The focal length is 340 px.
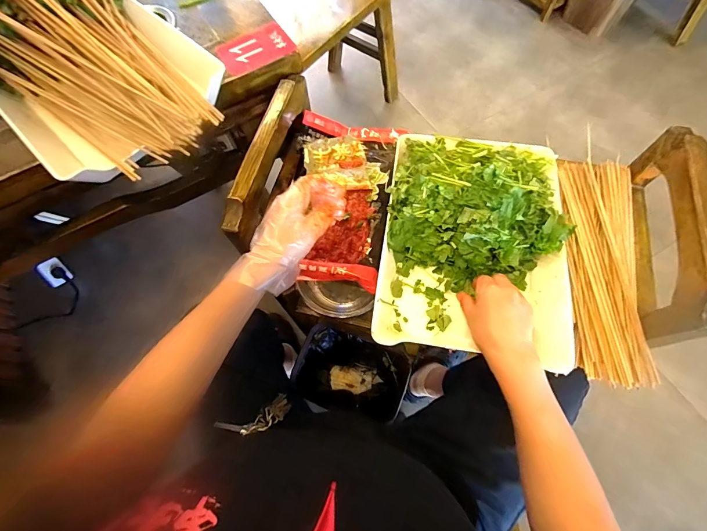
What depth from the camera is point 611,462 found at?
0.88 m

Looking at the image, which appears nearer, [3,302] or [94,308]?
[94,308]

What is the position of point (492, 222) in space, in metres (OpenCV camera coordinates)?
(0.178, -0.055, 0.432)

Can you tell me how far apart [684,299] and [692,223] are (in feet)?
0.30

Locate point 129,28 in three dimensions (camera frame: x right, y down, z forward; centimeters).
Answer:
(-29.9, -31.6, 44.9)

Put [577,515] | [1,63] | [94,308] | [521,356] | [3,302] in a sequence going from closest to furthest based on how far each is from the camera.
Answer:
[577,515] < [521,356] < [1,63] < [94,308] < [3,302]

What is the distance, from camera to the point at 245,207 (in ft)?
1.45

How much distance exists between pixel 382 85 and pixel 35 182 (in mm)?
1284

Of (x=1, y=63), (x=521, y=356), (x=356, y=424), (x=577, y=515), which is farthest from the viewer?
(x=1, y=63)

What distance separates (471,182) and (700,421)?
0.97 metres

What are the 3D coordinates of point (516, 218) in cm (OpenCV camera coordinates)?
(21.7, -6.2, 44.6)

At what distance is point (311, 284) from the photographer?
0.77m

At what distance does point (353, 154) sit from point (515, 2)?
182.5cm

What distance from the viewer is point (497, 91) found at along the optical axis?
142.1 cm

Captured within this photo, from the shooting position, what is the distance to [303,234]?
358mm

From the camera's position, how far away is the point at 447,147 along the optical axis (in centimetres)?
52.9

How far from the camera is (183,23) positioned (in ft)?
1.84

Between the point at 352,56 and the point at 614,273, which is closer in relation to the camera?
the point at 614,273

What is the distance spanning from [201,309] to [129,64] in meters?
0.33

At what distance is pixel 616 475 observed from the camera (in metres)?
0.87

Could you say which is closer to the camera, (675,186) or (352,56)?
(675,186)

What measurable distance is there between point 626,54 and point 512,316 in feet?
5.51

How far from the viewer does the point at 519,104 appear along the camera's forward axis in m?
1.39
